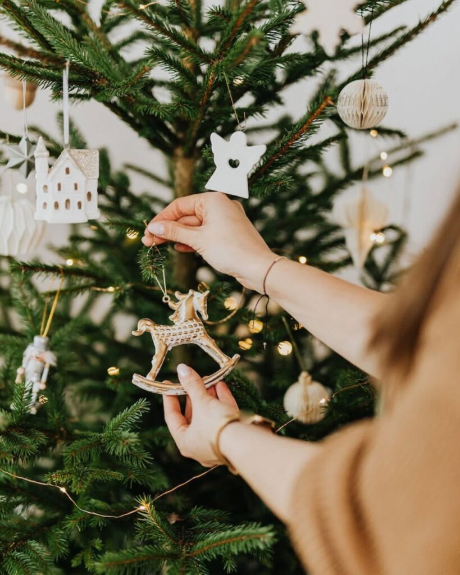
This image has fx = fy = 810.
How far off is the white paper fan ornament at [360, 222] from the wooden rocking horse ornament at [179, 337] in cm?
Around 33.2 centimetres.
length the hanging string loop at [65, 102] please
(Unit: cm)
Around 8.6 centimetres.
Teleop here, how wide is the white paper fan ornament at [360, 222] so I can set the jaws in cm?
Around 7.1 centimetres.
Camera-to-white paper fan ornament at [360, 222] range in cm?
Around 107.7 centimetres.
